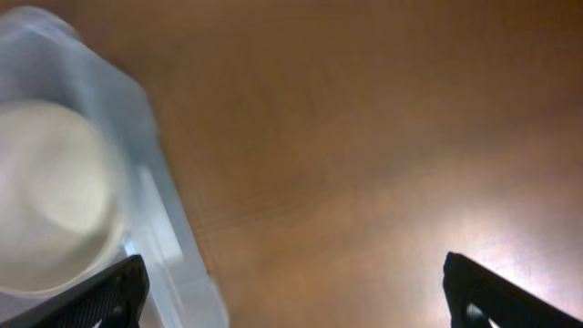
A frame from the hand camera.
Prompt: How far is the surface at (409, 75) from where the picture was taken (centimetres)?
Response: 36.1

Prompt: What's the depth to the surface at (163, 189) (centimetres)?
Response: 38.0

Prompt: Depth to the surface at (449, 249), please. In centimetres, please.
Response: 35.8

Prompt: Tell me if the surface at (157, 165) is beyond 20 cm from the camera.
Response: Yes.

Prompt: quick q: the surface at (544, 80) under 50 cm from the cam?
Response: Yes.

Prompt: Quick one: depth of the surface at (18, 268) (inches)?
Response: 13.4

